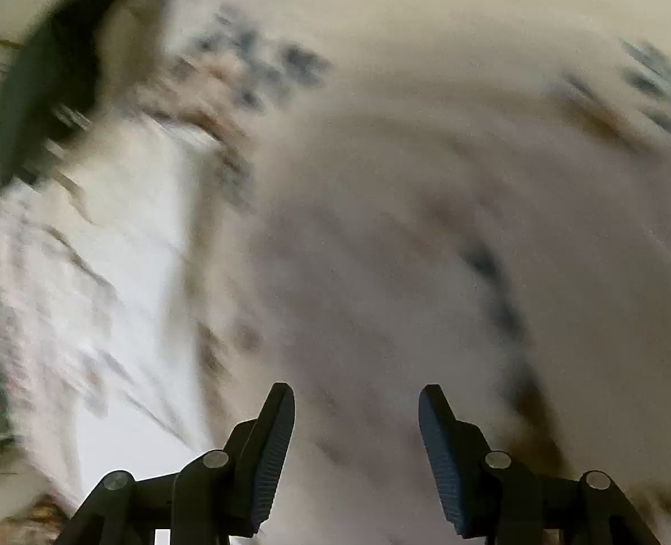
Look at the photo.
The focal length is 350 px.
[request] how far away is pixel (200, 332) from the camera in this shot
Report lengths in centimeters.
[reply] Roughly 25.1cm.
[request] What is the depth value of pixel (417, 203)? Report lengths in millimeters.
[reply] Roughly 185mm.
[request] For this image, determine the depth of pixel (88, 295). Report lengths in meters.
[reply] Roughly 0.325m.
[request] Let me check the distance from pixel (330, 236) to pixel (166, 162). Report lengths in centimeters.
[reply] Roughly 18.2cm.
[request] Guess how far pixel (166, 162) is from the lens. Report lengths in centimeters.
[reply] Roughly 27.5cm.
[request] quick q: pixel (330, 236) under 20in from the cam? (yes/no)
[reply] Yes.
